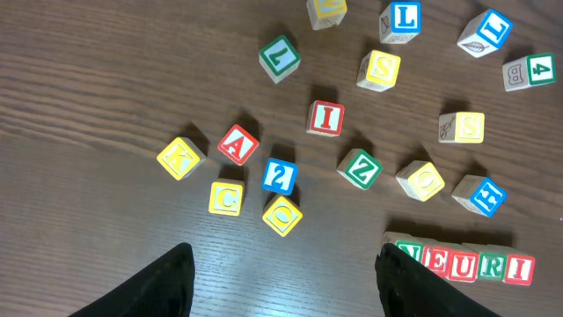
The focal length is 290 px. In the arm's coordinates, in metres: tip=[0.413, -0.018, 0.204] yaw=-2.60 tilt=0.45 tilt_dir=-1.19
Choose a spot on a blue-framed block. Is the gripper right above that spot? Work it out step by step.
Blue-framed block: at (270, 187)
Where the gripper would land: (267, 192)
Gap right in the picture ≈ 0.003 m
Gap up in the picture ≈ 0.004 m
Picture right, in the arm's axes = (cos(yaw), sin(yaw)) = (cos(-2.60), sin(-2.60)) = (-0.857, -0.516)
Picture up, in the arm's axes = (-sin(yaw), cos(yaw)) = (0.516, -0.857)
Move = gap right × picture right + gap up × picture up = 0.003 × (-0.857, -0.516) + 0.004 × (0.516, -0.857) = (-0.001, -0.005) m
Goal = tip + move = (0.413, -0.018) + (-0.001, -0.005) = (0.412, -0.023) m
Distance to move = √((-0.001)² + (-0.005)²) = 0.005 m
Lined up (within 0.02 m)? 0.005 < 0.02, so yes
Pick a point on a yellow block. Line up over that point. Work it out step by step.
Yellow block: at (282, 216)
Where the gripper would land: (267, 192)
Gap right in the picture ≈ 0.015 m
Gap up in the picture ≈ -0.023 m
Picture right, in the arm's axes = (cos(yaw), sin(yaw)) = (cos(-2.60), sin(-2.60)) = (-0.857, -0.516)
Picture up, in the arm's axes = (-sin(yaw), cos(yaw)) = (0.516, -0.857)
Move = gap right × picture right + gap up × picture up = 0.015 × (-0.857, -0.516) + (-0.023) × (0.516, -0.857) = (-0.025, 0.012) m
Goal = tip + move = (0.413, -0.018) + (-0.025, 0.012) = (0.388, -0.006) m
Distance to move = √((-0.025)² + 0.012²) = 0.028 m
Lined up before the move (within 0.02 m)? 0.028 ≥ 0.02, so no
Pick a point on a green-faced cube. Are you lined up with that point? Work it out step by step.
Green-faced cube: at (278, 56)
Where the gripper would land: (267, 192)
Gap right in the picture ≈ 0.009 m
Gap up in the picture ≈ 0.129 m
Picture right, in the arm's axes = (cos(yaw), sin(yaw)) = (cos(-2.60), sin(-2.60)) = (-0.857, -0.516)
Picture up, in the arm's axes = (-sin(yaw), cos(yaw)) = (0.516, -0.857)
Move = gap right × picture right + gap up × picture up = 0.009 × (-0.857, -0.516) + 0.129 × (0.516, -0.857) = (0.059, -0.115) m
Goal = tip + move = (0.413, -0.018) + (0.059, -0.115) = (0.472, -0.133) m
Distance to move = √(0.059² + (-0.115)²) = 0.129 m
Lined up (within 0.02 m)? 0.129 ≥ 0.02, so no
